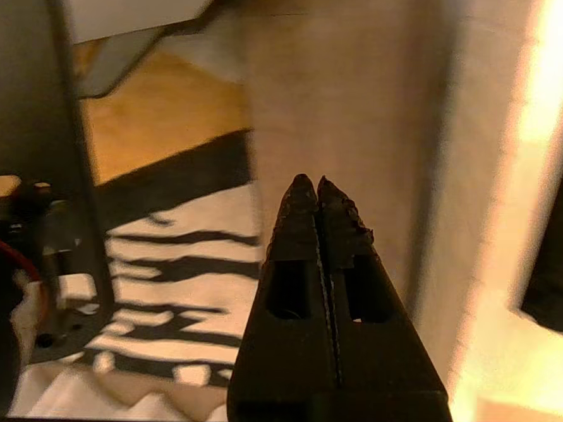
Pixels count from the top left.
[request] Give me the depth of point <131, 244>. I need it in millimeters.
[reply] roughly 735 mm
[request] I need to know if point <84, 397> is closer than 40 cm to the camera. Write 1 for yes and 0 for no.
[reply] 0
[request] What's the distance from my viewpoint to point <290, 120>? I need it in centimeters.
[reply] roughly 58.7 cm
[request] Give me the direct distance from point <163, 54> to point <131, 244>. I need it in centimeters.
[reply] roughly 34.2 cm
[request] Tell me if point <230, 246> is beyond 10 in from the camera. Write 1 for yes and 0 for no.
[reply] 1
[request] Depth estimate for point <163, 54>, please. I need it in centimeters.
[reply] roughly 57.4 cm
